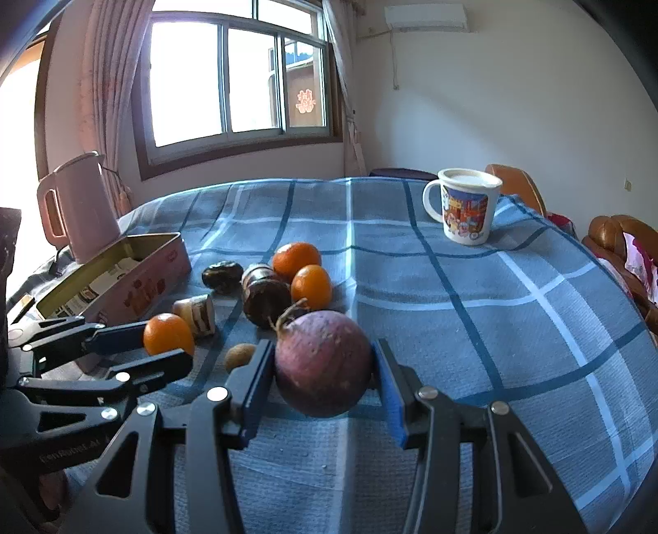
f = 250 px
[request] How wide should I open the fingers to get around the round purple radish?
[reply] I'd say 1.6 inches.
[request] Which lies at the greater depth: the round purple radish or the printed white mug located at (x=469, y=193)?
[reply] I think the printed white mug.
